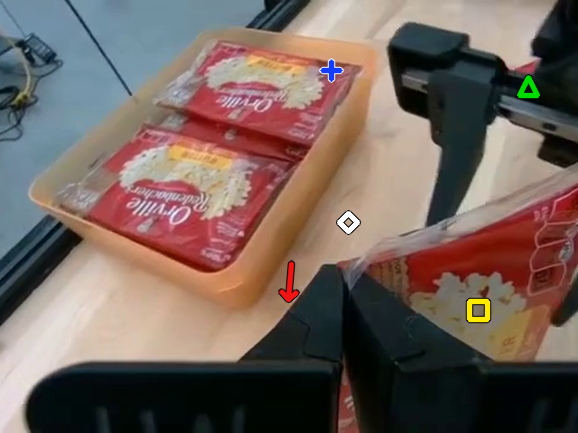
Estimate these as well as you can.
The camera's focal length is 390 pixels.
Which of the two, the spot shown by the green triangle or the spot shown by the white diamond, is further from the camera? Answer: It would be the spot shown by the white diamond.
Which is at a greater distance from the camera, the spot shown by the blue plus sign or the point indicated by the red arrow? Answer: My answer is the spot shown by the blue plus sign.
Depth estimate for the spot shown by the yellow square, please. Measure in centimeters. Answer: 11.8 cm or so.
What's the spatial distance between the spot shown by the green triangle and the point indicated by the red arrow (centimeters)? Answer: Roughly 19.1 cm.
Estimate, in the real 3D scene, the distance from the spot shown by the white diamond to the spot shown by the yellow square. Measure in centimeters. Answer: Roughly 19.3 cm.
